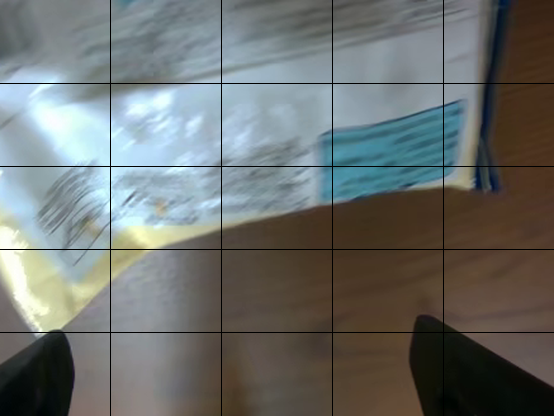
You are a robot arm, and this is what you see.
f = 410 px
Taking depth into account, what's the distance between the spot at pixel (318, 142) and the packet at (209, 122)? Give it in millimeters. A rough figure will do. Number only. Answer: 54
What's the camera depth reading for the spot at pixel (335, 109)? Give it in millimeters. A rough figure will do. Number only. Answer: 196
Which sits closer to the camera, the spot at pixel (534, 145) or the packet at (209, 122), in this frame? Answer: packet at (209, 122)
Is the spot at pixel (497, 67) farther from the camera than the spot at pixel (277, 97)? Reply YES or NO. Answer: YES
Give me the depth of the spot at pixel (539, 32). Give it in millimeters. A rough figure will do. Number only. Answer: 209
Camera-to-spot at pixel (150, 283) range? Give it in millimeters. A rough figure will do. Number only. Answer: 212
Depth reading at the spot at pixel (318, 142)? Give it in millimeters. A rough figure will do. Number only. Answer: 202
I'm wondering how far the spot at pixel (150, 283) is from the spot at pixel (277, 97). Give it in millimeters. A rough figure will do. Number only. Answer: 115
